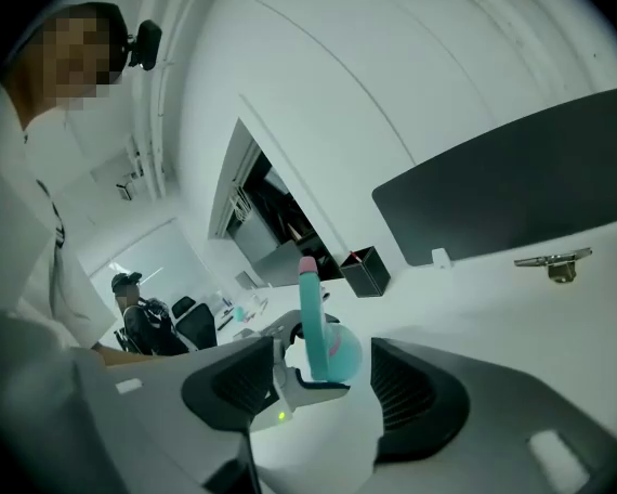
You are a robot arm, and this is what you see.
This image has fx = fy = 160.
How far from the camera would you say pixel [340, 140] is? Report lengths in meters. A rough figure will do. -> 0.56 m
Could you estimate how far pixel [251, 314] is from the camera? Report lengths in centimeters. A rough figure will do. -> 99 cm
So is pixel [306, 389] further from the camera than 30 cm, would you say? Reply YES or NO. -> NO
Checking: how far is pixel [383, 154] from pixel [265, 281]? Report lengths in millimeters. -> 1161 mm
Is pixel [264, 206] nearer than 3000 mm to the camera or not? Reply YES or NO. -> YES
